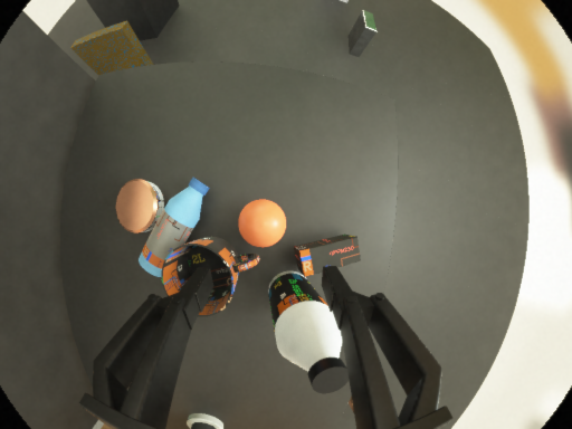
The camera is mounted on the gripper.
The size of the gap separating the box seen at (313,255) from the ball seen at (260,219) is 3 centimeters.
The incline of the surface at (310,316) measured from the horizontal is 64 degrees.
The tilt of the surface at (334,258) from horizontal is 0 degrees.
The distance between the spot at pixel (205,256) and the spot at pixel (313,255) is 17 centimeters.
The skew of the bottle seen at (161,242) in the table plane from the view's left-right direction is 57 degrees.
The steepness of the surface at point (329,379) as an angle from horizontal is 0 degrees.
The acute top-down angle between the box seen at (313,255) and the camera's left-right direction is 11 degrees.
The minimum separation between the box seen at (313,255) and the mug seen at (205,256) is 5 centimeters.
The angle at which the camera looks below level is 82 degrees.
